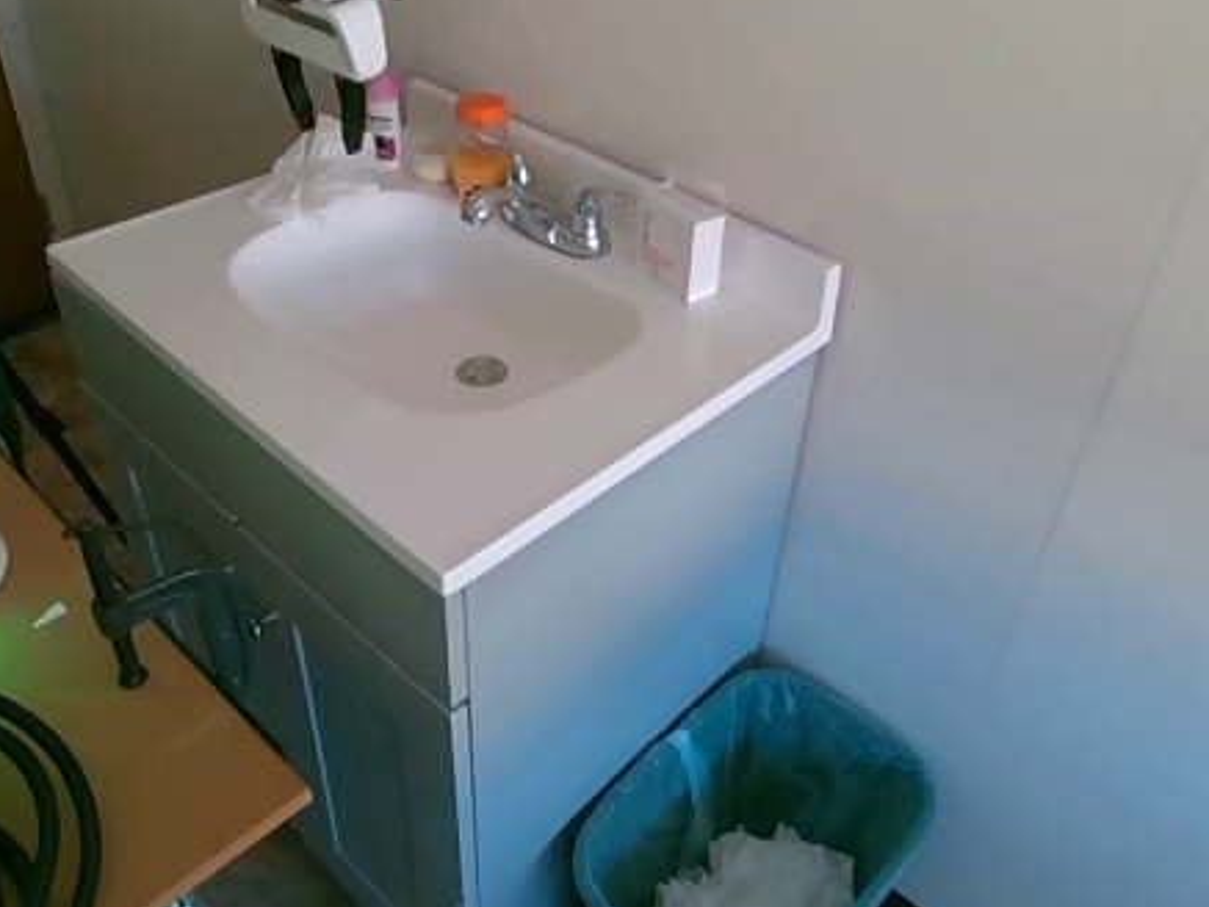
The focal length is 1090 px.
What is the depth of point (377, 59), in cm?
105.3
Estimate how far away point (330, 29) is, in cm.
104.5
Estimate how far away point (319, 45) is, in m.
1.07
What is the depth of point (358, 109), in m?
1.12
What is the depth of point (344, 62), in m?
1.05
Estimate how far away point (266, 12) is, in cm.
110.9
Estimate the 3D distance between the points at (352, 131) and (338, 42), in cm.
10.9
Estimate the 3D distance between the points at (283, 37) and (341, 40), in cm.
11.5
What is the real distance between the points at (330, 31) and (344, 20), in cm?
3.9
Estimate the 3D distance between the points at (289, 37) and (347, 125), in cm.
10.3
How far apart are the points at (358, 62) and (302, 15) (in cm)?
8.7
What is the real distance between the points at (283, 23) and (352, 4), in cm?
11.4
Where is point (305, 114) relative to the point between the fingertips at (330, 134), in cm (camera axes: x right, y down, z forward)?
-3.0, -2.4, 1.3
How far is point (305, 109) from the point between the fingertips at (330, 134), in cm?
4.3
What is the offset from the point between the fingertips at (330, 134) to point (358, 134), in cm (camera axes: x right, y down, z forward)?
3.8, 0.8, -3.7
